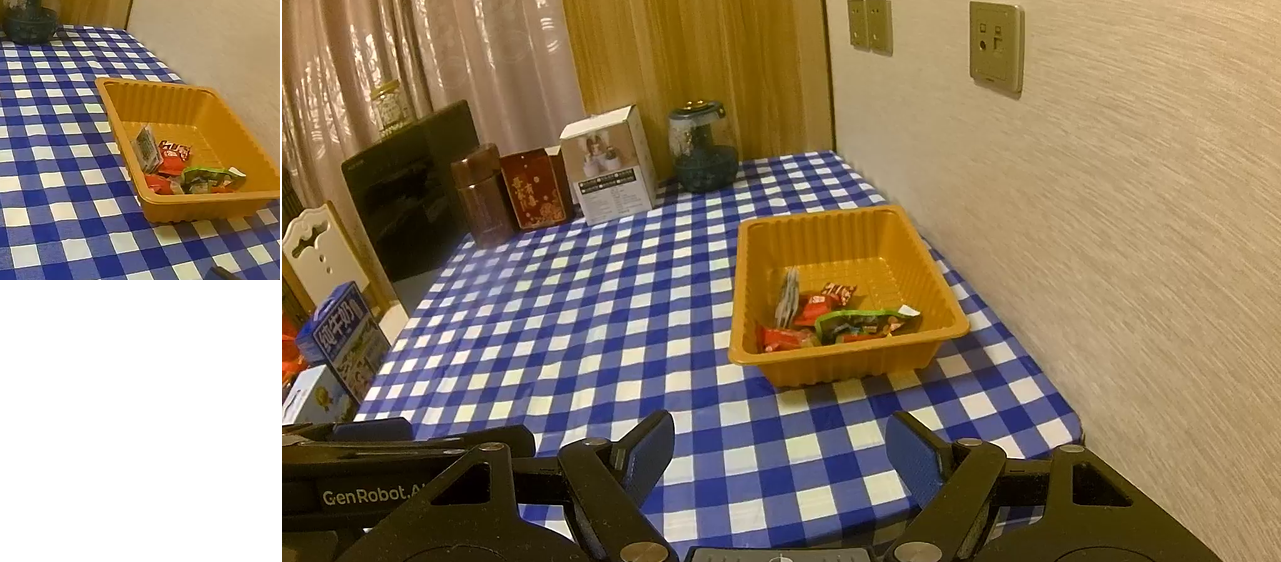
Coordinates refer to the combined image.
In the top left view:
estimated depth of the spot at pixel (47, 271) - 0.353m
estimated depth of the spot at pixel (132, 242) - 0.413m
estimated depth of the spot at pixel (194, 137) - 0.628m
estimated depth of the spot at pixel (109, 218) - 0.434m
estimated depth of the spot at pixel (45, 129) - 0.551m
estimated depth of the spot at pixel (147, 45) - 0.930m
